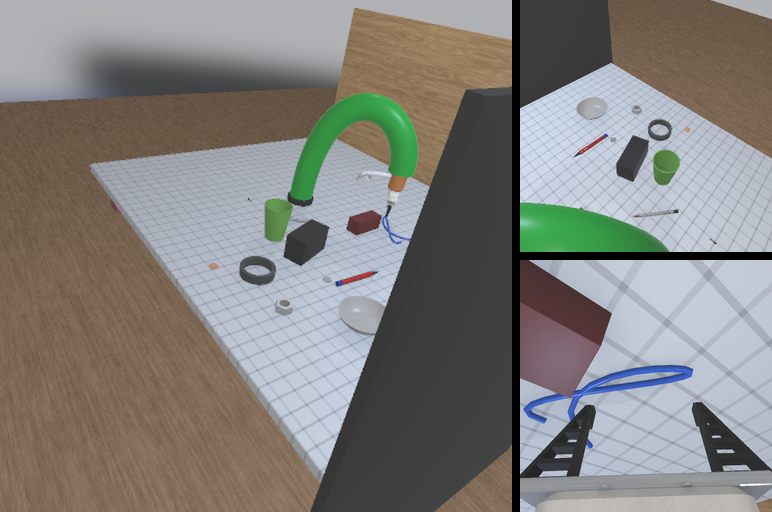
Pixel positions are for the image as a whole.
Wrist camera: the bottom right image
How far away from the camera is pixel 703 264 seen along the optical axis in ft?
0.346

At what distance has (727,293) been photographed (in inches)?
4.57

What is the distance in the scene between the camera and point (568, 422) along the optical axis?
19.8 centimetres

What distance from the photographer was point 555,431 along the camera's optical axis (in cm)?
20.8

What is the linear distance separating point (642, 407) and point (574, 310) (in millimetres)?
114

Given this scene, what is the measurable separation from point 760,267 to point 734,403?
0.393 ft

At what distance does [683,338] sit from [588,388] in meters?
0.091

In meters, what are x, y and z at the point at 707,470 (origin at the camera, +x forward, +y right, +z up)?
(0.286, 0.098, -0.135)

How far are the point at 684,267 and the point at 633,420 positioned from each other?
0.147 meters

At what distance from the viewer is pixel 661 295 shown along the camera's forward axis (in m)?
0.116

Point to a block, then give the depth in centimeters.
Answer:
[536,325], 8.0 centimeters

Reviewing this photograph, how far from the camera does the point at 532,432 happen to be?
209 millimetres

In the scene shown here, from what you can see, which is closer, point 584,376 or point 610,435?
point 584,376

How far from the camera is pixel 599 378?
15.5 centimetres

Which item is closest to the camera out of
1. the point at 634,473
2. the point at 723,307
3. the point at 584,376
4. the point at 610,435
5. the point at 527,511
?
the point at 723,307

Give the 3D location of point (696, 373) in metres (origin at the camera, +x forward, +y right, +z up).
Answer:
(0.157, 0.044, 0.011)

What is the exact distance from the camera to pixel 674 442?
0.229 m
